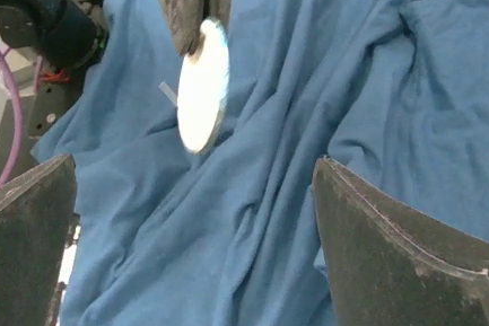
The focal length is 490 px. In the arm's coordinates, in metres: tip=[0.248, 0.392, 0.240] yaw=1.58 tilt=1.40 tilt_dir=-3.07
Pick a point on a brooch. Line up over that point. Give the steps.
Brooch: pixel (203, 88)
Going straight down, the gripper lands at: (319, 287)
Gap right in the picture ≈ 0.007 m, after correcting for the viewing angle (in raw pixels, the point is left of the landing spot)
Gap up in the picture ≈ 0.021 m
Picture right, in the arm's axes = (cos(yaw), sin(yaw)) = (cos(1.58), sin(1.58)) = (-0.009, 1.000)
Picture up, in the arm's axes = (-sin(yaw), cos(yaw)) = (-1.000, -0.009)
Move = gap right × picture right + gap up × picture up = 0.007 × (-0.009, 1.000) + 0.021 × (-1.000, -0.009) = (-0.021, 0.007) m
New position = tip + move = (0.248, 0.392) + (-0.021, 0.007) = (0.227, 0.399) m
Distance to move = √((-0.021)² + 0.007²) = 0.022 m
Lined up before moving (within 0.02 m)? 0.022 ≥ 0.02, so no
